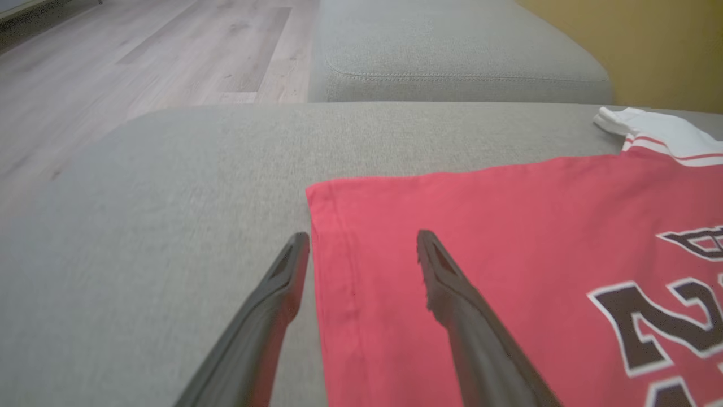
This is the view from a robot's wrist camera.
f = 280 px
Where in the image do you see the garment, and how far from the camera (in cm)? (508, 238), 17.3 cm
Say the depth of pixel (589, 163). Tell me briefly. Pixel (589, 163) has a depth from the camera of 21.8 cm.
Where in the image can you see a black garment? I don't see a black garment.
